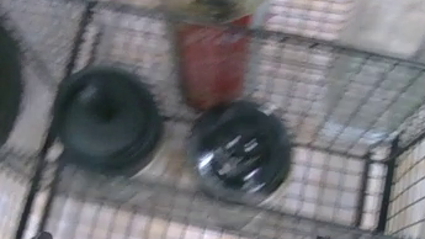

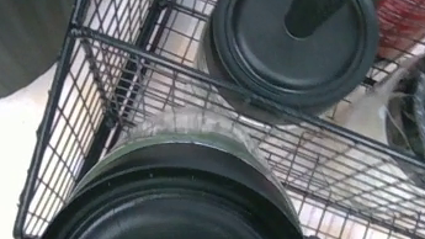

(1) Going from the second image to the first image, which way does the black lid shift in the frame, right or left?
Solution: Left.
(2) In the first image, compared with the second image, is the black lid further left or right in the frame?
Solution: Left.
